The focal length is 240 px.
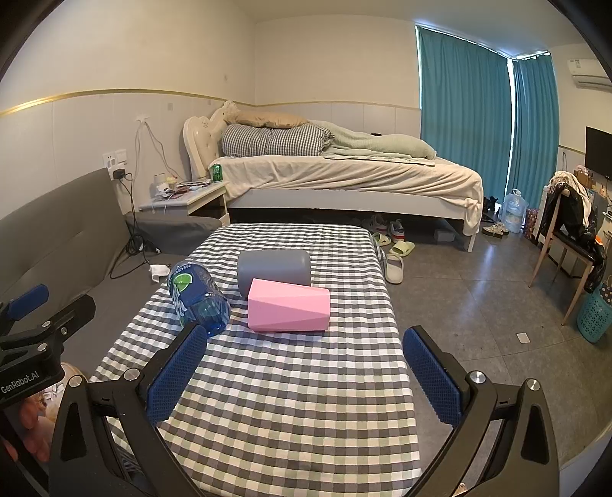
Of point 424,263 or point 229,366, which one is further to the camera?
point 424,263

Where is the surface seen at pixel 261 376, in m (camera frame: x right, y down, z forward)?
(-0.048, 0.132, 0.233)

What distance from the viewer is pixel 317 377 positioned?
0.231 metres

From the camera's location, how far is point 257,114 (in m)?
1.730

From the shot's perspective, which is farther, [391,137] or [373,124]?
[373,124]

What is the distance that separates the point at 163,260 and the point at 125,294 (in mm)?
240

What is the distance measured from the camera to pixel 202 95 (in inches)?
59.23

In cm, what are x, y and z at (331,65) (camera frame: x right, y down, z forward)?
(31.1, -235.9, 220.5)

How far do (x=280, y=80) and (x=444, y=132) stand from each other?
86.48 inches

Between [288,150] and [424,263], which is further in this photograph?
[288,150]

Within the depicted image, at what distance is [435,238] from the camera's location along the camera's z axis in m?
1.654

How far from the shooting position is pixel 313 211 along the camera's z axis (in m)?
1.771

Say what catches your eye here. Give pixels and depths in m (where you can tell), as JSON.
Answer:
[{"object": "chair", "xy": [565, 244]}, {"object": "grey round cup", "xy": [274, 269], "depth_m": 0.319}, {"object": "blue drink bottle", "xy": [199, 301], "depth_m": 0.255}, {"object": "pink faceted cup", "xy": [289, 310], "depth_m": 0.265}, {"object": "bed", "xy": [344, 179], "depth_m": 1.446}, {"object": "checked table", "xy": [290, 401], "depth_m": 0.205}]

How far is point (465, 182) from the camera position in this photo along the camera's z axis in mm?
1264

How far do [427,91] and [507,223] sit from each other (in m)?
1.874

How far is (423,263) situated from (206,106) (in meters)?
2.098

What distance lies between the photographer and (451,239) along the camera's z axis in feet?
5.360

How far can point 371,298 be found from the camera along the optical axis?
1.143 feet
